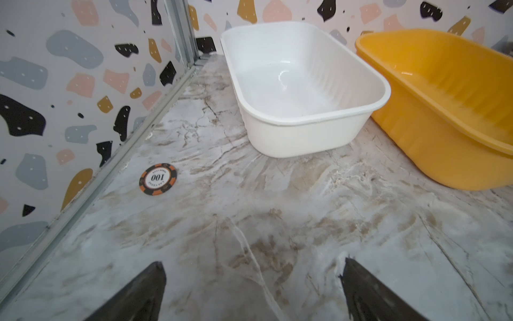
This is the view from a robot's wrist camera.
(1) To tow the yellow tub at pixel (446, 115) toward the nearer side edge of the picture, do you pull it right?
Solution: yes
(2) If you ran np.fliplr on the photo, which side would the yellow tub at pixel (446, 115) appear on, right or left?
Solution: left
